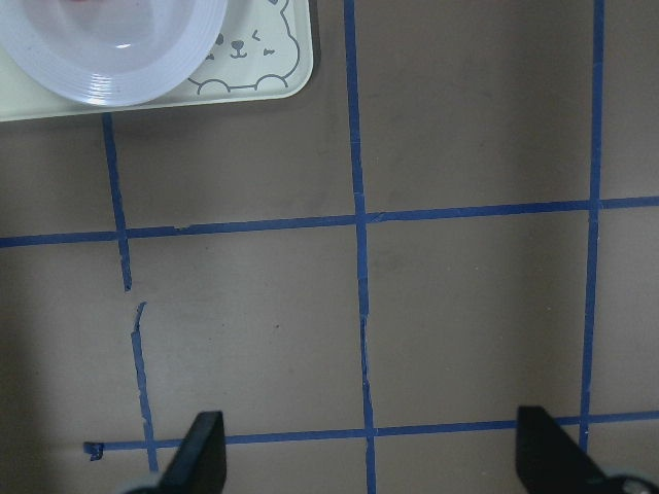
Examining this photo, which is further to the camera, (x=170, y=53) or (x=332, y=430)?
(x=332, y=430)

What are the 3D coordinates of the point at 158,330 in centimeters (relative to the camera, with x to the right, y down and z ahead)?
(-18.2, 8.8, 50.3)

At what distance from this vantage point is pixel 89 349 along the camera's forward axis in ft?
1.667

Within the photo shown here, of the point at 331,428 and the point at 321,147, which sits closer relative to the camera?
the point at 321,147

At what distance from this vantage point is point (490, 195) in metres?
0.481

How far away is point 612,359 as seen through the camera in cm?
51.4

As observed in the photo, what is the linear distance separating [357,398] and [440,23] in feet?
1.280

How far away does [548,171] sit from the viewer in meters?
0.477

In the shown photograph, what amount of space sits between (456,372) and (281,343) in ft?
0.626

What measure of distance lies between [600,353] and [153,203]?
493mm

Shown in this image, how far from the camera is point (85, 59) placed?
1.488 feet

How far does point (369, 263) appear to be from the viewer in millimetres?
494

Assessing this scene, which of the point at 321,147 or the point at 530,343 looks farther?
the point at 530,343

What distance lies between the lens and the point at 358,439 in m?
0.531

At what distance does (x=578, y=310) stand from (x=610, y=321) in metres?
0.037

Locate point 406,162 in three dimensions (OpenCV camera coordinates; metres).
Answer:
(0.074, -0.084, 0.475)

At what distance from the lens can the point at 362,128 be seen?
469mm
